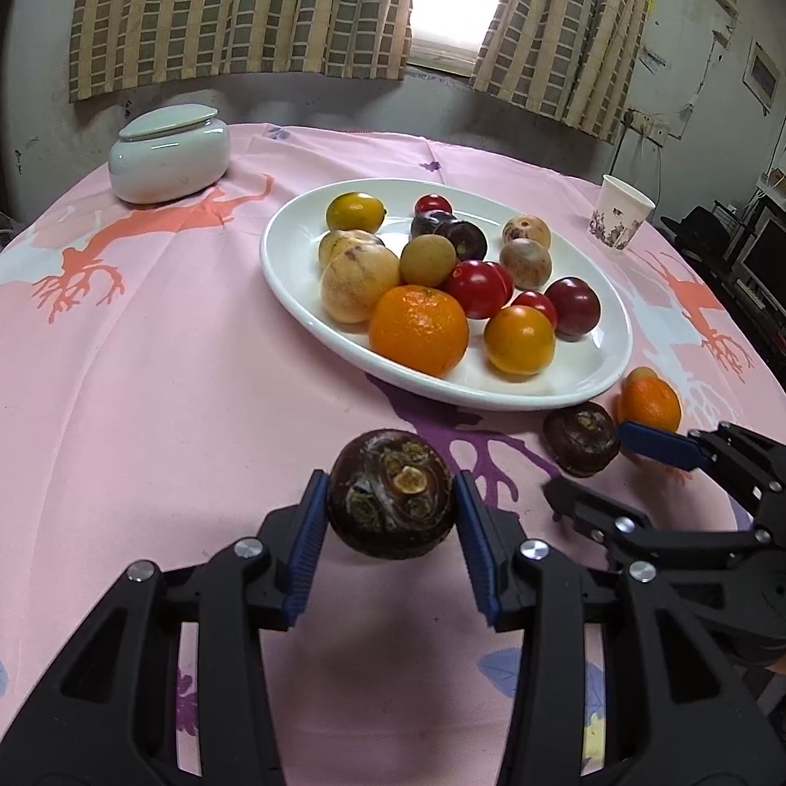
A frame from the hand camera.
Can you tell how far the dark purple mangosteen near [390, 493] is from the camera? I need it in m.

0.104 m

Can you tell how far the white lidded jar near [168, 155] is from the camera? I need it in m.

0.252 m

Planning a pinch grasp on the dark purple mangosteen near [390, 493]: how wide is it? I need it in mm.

38 mm

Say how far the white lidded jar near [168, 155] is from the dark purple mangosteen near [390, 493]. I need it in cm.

35.1 cm

